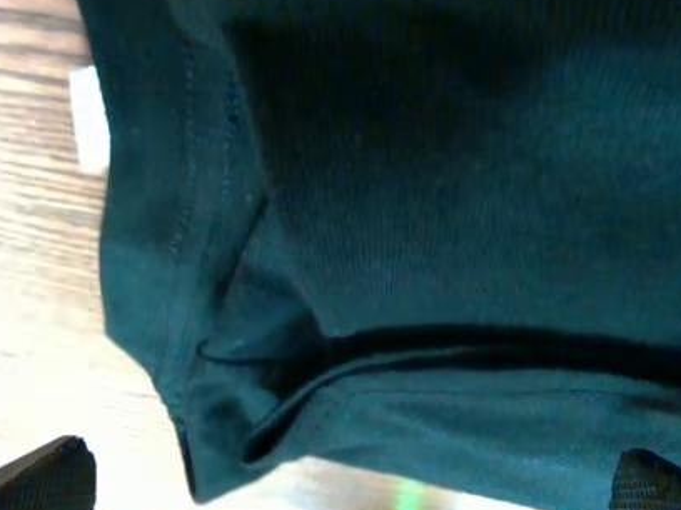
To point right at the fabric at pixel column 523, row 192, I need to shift 31 mm right and 42 mm up.
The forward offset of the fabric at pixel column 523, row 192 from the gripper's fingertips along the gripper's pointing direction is 26 mm.
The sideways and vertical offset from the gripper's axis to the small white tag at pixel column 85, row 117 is 56 mm left and 52 mm up.
